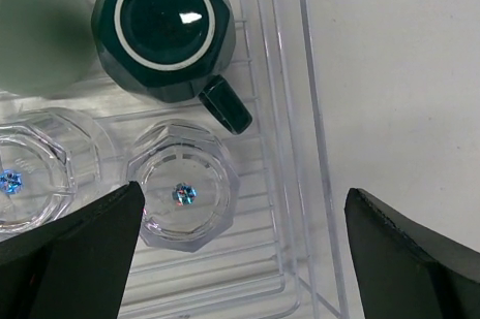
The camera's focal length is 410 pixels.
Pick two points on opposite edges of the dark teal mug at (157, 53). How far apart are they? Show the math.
Actual size ≈ 7.1 cm
Edges: (101, 64), (235, 40)
Size in the image = √((235 - 101)² + (64 - 40)²) = 136 px
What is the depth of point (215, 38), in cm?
19.7
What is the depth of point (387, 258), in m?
0.10
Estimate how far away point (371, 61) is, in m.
0.36
